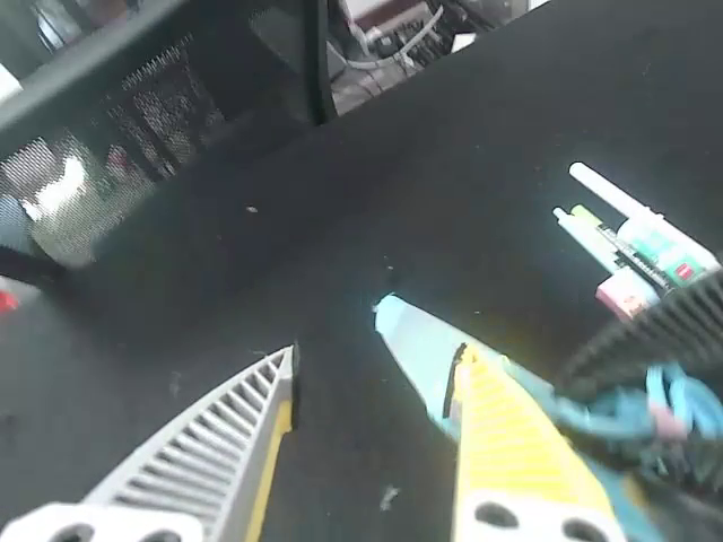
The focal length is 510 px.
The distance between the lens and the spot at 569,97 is 49cm.
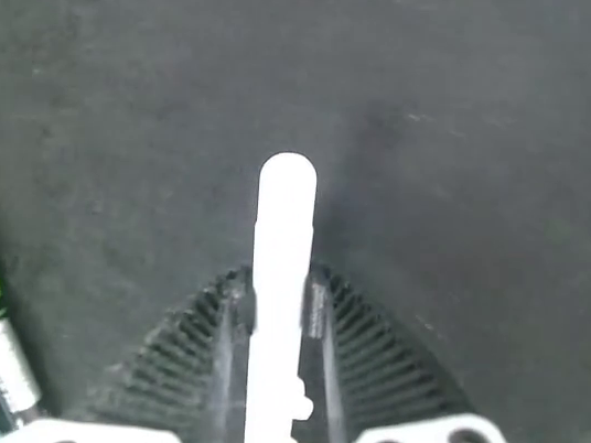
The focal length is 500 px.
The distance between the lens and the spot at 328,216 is 14cm.
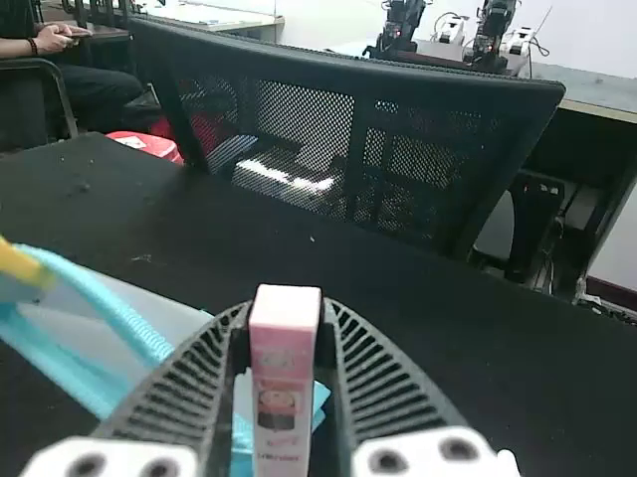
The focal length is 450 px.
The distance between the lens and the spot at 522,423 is 31cm.
